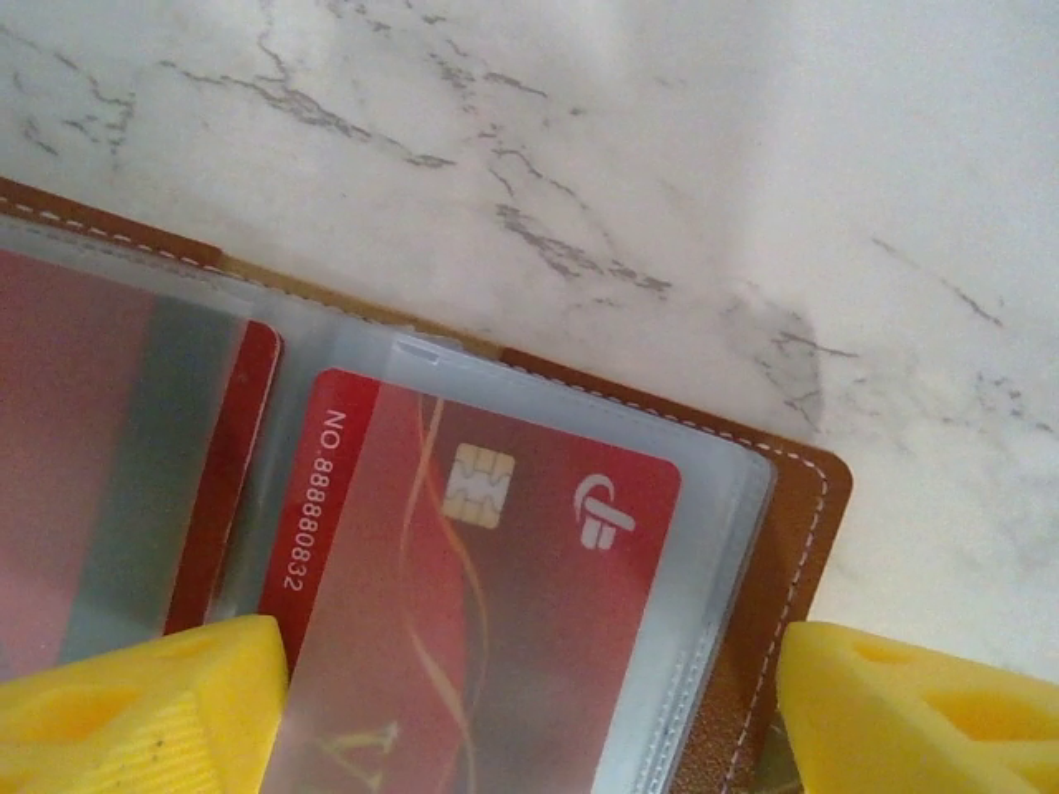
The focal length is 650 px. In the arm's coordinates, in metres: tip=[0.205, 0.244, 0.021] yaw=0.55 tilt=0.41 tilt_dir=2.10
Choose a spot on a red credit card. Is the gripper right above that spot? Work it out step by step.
Red credit card: pixel (460, 637)
Where the gripper would land: (533, 653)
Gap right in the image: about -0.010 m
Gap up in the image: about 0.004 m
Image right, in the arm's axes = (cos(yaw), sin(yaw)) = (cos(0.55), sin(0.55)) = (0.853, 0.523)
Image up, in the arm's axes = (-sin(yaw), cos(yaw)) = (-0.523, 0.853)
Move = gap right * image right + gap up * image up = -0.010 * (0.853, 0.523) + 0.004 * (-0.523, 0.853) = (-0.011, -0.002) m
New position = tip + move = (0.205, 0.244) + (-0.011, -0.002) = (0.194, 0.242) m
Distance to move = sqrt((-0.011)^2 + (-0.002)^2) = 0.011 m
Lined up (within 0.02 m)? 0.011 < 0.02, so yes
